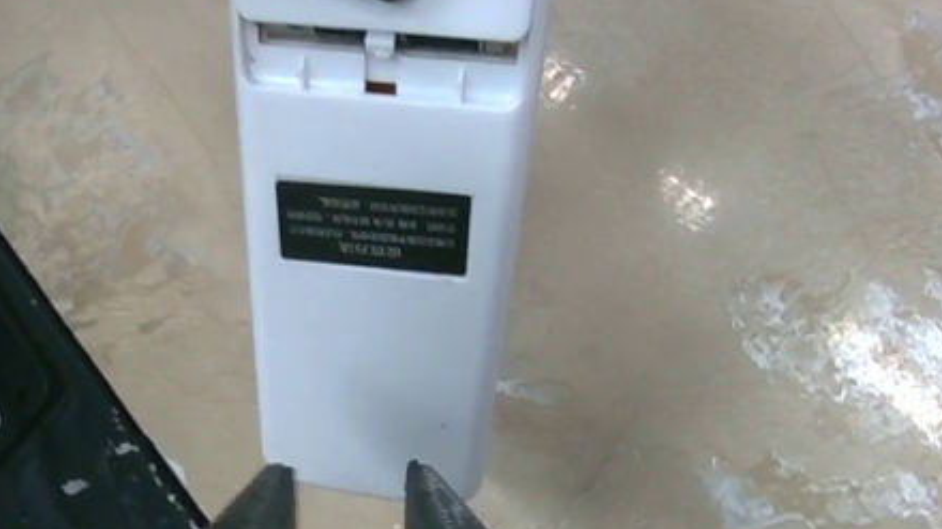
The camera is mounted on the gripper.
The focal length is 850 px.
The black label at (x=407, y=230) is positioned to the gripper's right.
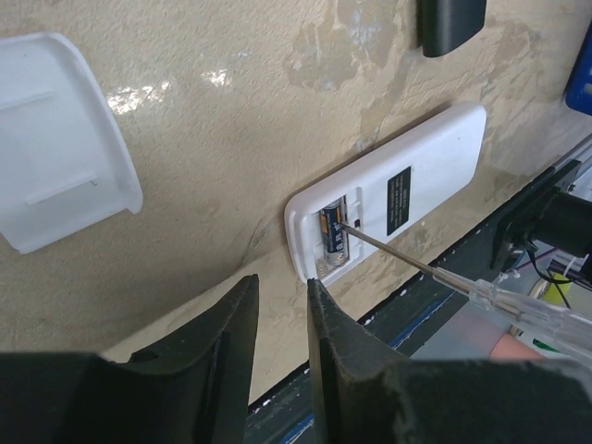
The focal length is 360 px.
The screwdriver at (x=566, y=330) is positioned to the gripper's right.
